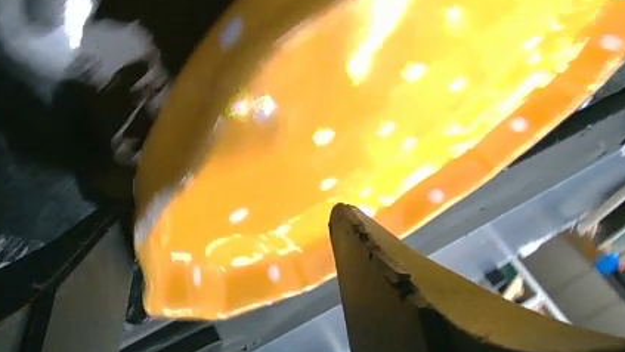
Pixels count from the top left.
**Question:** distance from camera to the orange plate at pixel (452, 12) (millimetres)?
**Answer:** 148 mm

**Question:** For the orange plate, what's the left/right correction for the gripper (millimetres)?
**Answer:** right by 56 mm

